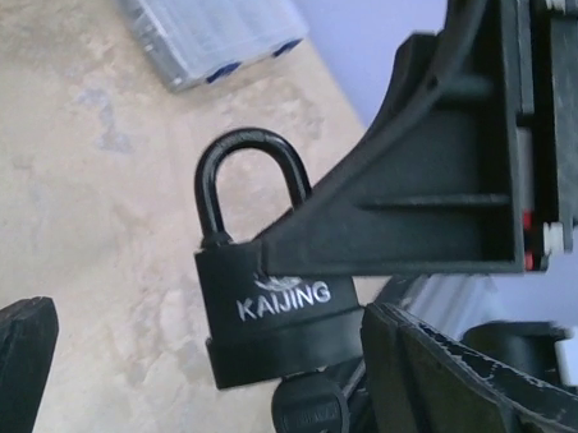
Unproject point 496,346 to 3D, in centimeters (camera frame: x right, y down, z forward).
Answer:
(15.5, 9.8, 42.8)

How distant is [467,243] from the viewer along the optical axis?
18.7cm

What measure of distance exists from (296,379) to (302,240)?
0.05 m

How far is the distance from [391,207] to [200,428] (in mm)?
243

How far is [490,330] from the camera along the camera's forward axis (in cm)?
44.3

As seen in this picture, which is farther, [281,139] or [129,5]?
[129,5]

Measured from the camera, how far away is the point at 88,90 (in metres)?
0.40

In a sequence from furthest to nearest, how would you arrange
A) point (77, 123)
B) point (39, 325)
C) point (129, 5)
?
point (129, 5)
point (77, 123)
point (39, 325)

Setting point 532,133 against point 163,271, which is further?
point 163,271

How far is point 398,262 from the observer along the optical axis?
183mm

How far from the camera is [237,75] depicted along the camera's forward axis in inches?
21.23

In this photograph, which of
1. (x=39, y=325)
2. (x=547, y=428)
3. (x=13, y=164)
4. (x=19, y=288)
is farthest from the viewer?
(x=13, y=164)

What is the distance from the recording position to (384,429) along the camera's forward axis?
131 millimetres

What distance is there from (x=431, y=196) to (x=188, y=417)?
247mm

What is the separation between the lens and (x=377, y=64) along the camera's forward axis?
701 millimetres

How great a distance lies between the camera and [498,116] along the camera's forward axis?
18.5 cm

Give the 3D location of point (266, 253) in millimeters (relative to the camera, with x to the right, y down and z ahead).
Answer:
(-8, 12, 179)

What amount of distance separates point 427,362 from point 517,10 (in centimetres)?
13.4

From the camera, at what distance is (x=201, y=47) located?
1.482 feet

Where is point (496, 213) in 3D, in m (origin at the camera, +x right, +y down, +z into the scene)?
(0.067, -0.001, 0.185)

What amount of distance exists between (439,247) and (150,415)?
0.23 meters

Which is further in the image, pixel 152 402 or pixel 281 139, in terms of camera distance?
pixel 152 402

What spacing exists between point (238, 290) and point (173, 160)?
0.27m
